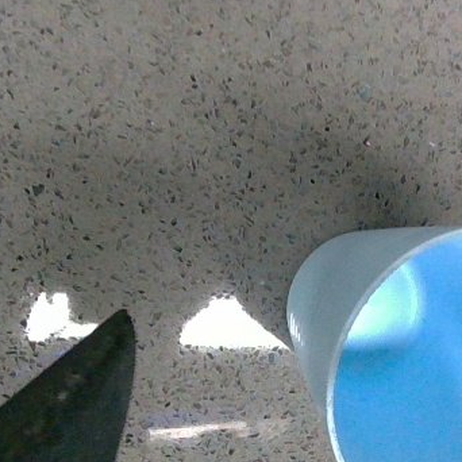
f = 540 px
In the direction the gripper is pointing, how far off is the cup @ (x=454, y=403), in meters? 0.039 m
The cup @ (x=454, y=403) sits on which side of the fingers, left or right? Right
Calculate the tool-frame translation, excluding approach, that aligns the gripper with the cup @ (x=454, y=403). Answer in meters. Right: 0.044 m, down: 0.061 m
